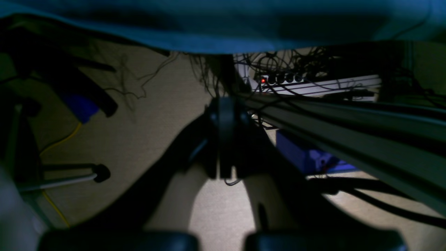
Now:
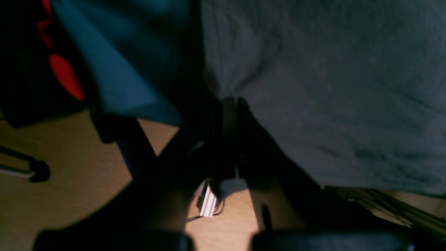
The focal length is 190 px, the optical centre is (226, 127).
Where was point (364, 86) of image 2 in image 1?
out of view
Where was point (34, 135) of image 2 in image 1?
[86, 146]
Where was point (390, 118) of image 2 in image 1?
out of view
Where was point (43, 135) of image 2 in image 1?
[92, 144]
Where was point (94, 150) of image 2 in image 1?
[133, 144]
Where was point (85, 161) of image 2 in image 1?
[131, 155]
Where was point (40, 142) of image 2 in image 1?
[92, 150]
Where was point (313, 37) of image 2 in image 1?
out of view
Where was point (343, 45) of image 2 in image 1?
out of view
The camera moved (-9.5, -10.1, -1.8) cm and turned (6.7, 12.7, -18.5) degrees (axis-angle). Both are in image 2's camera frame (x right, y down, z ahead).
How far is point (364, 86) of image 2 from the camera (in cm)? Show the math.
Match in image 1: out of view, so can't triangulate
Depth by eye ≈ 16.8 cm
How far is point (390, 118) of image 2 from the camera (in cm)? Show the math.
Match in image 1: out of view, so can't triangulate
Depth by eye ≈ 17.7 cm
